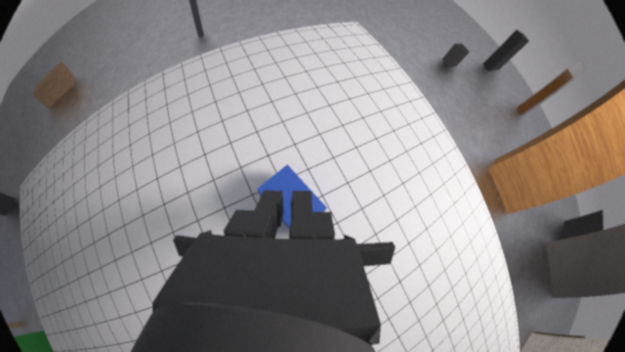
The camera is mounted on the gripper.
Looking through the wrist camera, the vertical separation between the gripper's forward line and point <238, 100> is 8 cm up.
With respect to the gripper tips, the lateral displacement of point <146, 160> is 18 cm left.
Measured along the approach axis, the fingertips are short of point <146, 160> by 5 cm.
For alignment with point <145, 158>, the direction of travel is left.
